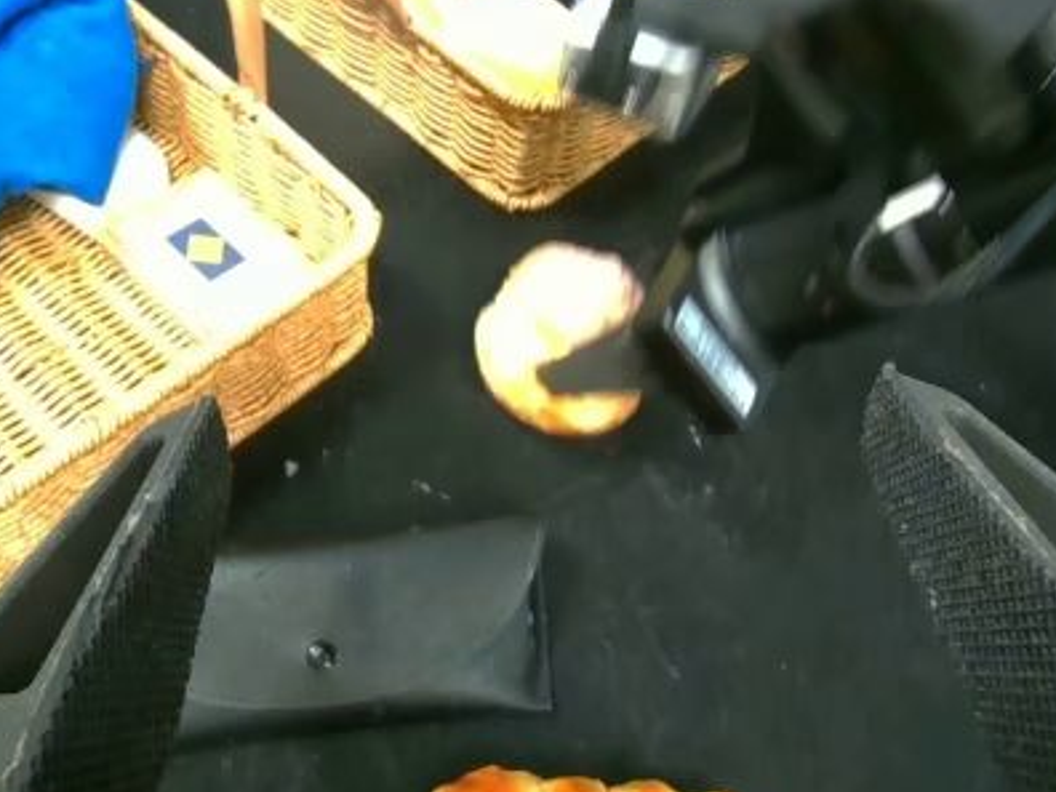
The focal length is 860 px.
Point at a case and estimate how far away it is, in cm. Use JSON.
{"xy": [361, 652], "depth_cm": 29.4}
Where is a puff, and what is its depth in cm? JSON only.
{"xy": [558, 340], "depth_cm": 33.4}
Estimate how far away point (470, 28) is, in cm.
43.5
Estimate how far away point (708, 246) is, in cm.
27.6
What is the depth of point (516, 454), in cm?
37.5
